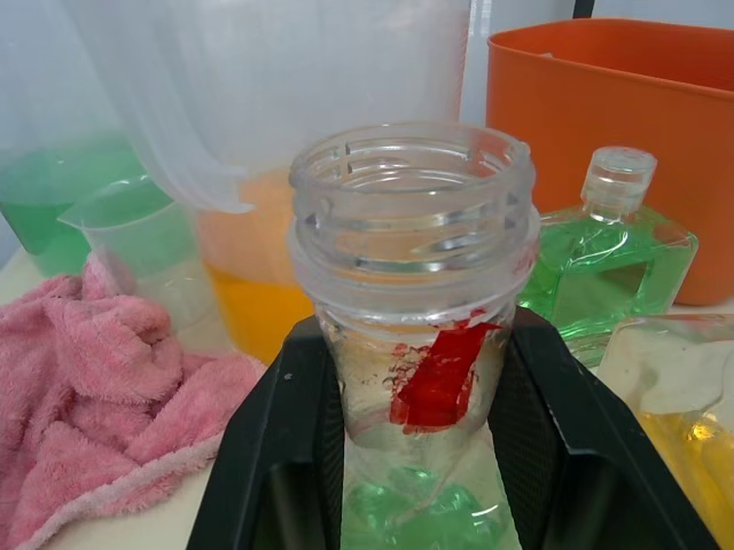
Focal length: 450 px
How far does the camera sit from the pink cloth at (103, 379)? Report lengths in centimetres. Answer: Roughly 23.5 centimetres from the viewpoint.
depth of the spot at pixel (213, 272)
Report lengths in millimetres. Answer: I'd estimate 259 millimetres.
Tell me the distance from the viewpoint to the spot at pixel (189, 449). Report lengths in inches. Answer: Depth: 8.6 inches.
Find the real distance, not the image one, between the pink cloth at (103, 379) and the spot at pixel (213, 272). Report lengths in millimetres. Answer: 80 millimetres
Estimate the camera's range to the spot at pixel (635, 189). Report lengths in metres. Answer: It's roughly 0.227 metres from the lens.
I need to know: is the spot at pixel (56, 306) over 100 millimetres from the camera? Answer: yep
